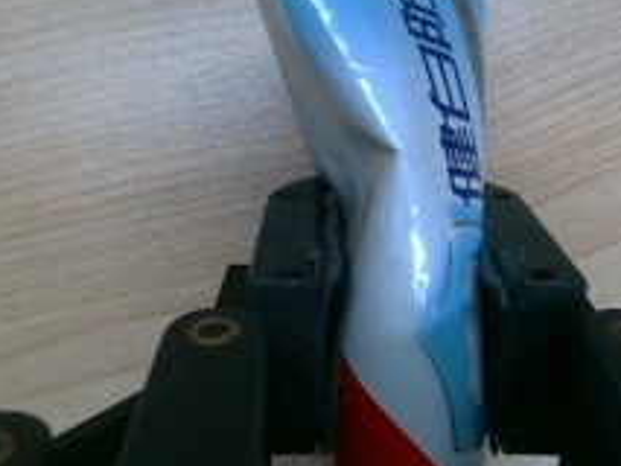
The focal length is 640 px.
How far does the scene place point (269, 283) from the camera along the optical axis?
7.6 centimetres

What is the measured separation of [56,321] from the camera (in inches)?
4.86

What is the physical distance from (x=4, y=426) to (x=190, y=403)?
0.059 feet

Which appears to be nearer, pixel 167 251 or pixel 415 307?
pixel 415 307

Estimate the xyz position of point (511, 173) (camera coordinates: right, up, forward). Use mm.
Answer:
(38, 11, 119)

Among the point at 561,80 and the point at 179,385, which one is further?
the point at 561,80

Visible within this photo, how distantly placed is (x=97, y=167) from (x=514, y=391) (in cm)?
8.7

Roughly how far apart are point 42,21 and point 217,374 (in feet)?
0.311

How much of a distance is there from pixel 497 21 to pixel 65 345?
104mm

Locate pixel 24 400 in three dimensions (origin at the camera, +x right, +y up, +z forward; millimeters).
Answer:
(-54, -32, 123)

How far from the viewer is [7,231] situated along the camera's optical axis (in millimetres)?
125

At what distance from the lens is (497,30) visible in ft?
0.396

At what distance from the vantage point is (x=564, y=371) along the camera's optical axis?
0.249ft

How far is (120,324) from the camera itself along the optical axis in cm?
12.3

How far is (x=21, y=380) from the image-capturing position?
123 mm

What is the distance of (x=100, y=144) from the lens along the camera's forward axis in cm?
12.5

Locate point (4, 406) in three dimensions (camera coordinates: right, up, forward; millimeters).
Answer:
(-58, -33, 123)

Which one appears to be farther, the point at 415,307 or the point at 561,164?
the point at 561,164

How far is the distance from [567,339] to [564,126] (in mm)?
57

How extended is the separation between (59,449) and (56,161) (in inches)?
2.96

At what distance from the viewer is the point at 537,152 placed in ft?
0.390
